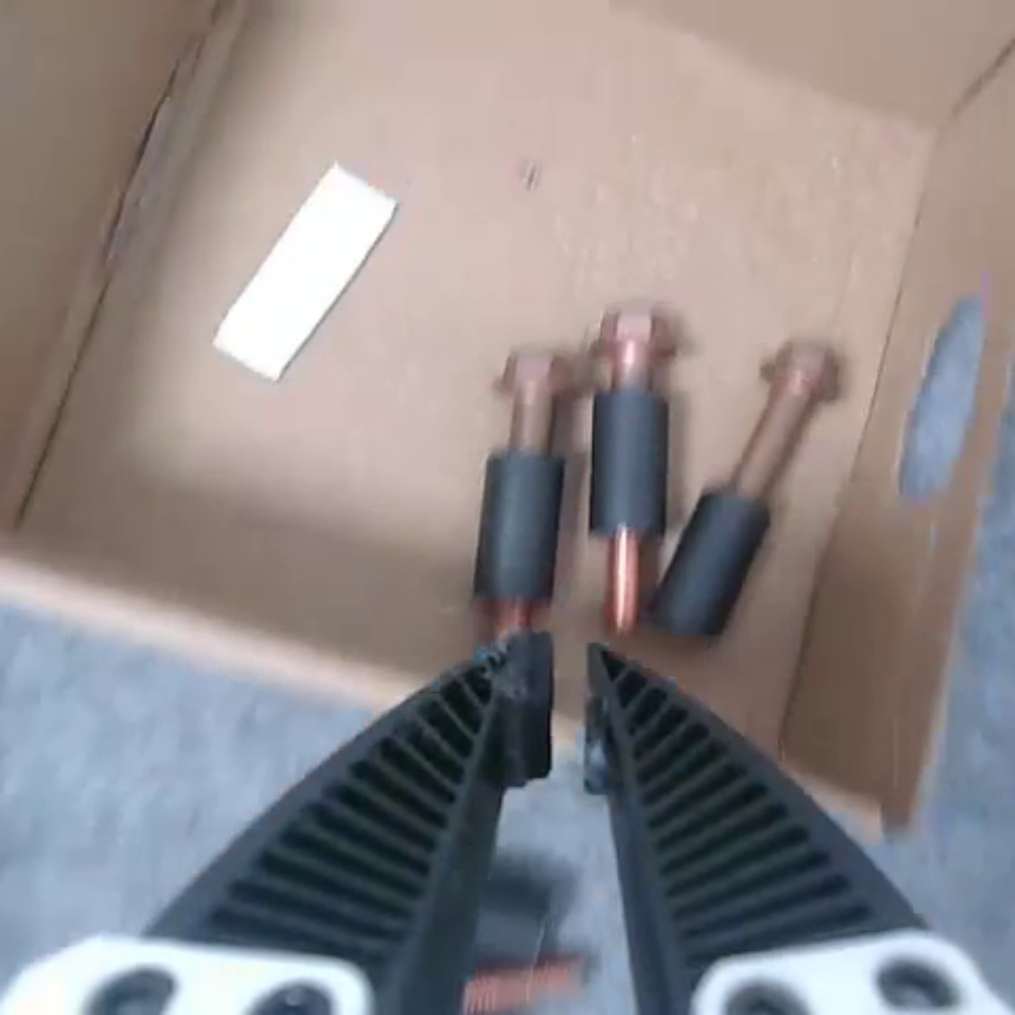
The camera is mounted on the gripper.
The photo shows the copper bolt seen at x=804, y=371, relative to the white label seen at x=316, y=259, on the right.
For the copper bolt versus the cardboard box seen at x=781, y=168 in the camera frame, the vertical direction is down.
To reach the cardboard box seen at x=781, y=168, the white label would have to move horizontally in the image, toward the right.
